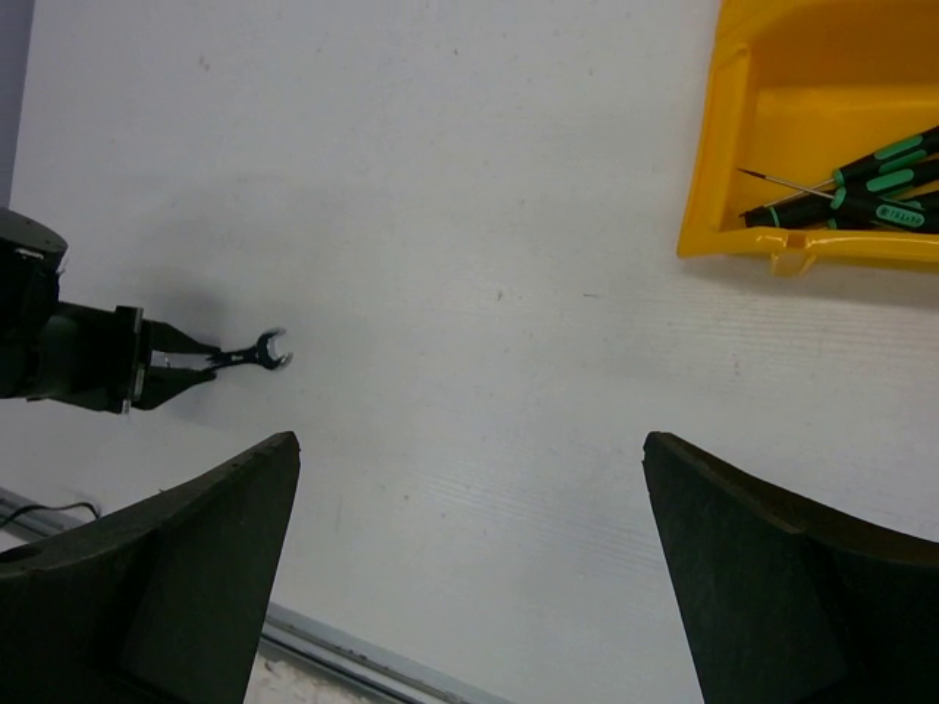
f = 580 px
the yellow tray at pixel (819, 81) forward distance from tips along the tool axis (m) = 0.235
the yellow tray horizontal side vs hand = right
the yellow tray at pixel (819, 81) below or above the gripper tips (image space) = above
